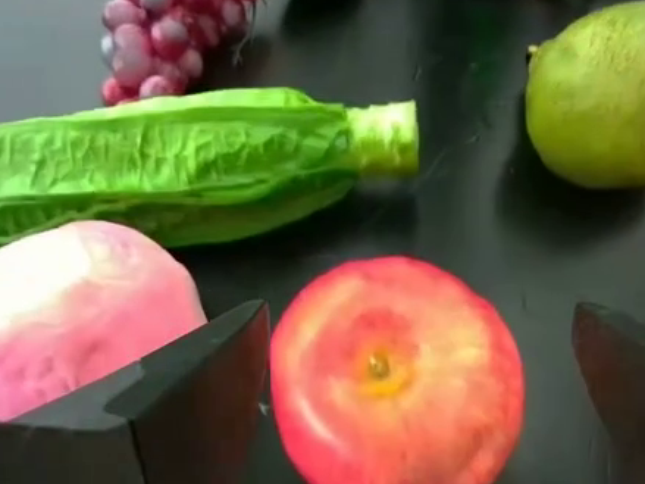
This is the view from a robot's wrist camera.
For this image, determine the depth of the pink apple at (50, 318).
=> 0.135 m
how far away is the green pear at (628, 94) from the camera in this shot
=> 0.157 m
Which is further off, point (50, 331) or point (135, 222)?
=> point (135, 222)
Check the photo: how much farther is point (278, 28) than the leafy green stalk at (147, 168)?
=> 0.101 m
